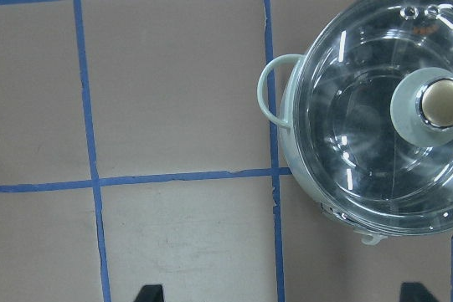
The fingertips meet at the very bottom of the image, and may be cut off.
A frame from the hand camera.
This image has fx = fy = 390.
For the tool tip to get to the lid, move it 0.115 metres to the right, 0.069 metres up and 0.203 metres forward.
